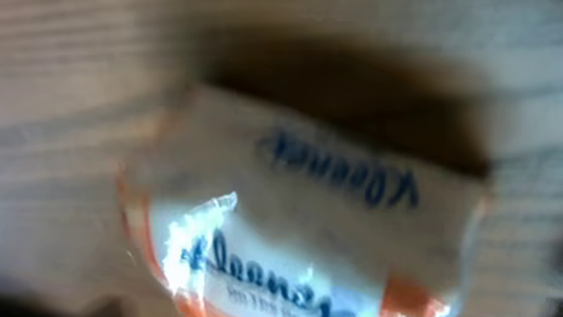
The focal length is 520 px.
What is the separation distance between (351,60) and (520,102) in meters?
0.024

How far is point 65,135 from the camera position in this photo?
13.6 centimetres

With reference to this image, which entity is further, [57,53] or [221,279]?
[57,53]

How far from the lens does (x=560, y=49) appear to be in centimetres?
5.8

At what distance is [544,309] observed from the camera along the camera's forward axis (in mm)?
104

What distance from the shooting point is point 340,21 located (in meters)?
0.070

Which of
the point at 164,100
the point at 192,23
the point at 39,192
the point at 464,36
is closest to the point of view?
the point at 464,36

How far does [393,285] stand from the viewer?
6.6 cm

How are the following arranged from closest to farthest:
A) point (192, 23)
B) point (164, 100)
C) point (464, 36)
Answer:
point (464, 36), point (192, 23), point (164, 100)

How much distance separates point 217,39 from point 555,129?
5.2 cm

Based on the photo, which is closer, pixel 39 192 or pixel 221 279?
pixel 221 279

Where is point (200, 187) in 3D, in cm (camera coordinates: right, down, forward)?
(-1.1, 0.4, 7.5)

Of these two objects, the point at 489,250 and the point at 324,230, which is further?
the point at 489,250

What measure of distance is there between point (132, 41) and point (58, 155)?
68 millimetres

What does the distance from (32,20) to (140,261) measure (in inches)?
4.36

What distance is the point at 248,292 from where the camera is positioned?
77mm

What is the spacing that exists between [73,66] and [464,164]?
7.8 cm

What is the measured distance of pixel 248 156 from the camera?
7.5 centimetres

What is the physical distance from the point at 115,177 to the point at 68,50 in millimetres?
47

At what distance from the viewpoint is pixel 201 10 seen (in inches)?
3.16

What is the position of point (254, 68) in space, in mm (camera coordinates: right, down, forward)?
(-4, -15, 85)

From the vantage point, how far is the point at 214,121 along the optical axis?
0.079m

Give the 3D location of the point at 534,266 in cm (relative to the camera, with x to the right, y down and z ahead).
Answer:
(4.7, 2.0, 9.4)
